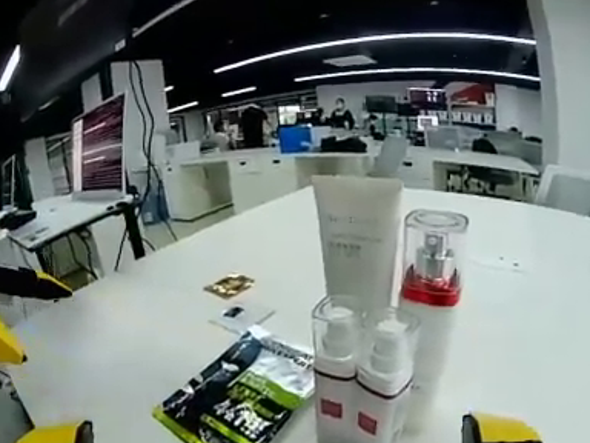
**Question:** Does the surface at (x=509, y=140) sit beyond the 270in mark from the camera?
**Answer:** no

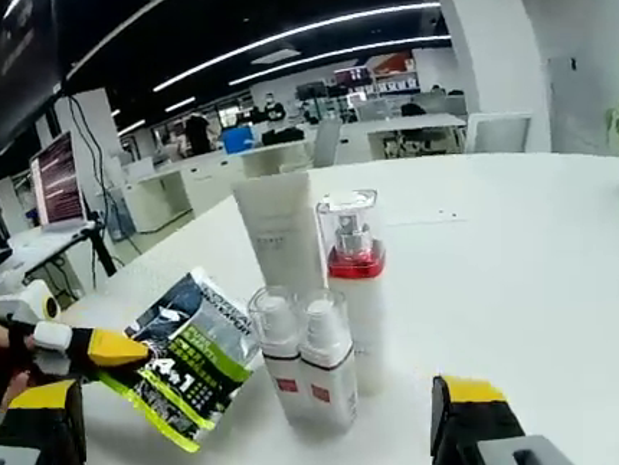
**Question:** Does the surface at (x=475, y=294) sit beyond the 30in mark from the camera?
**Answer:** no

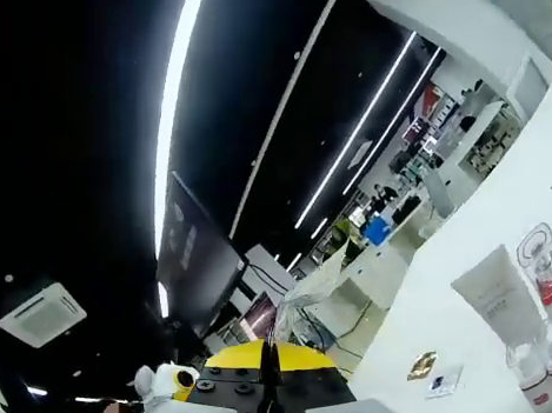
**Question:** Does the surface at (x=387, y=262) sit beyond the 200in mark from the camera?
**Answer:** no

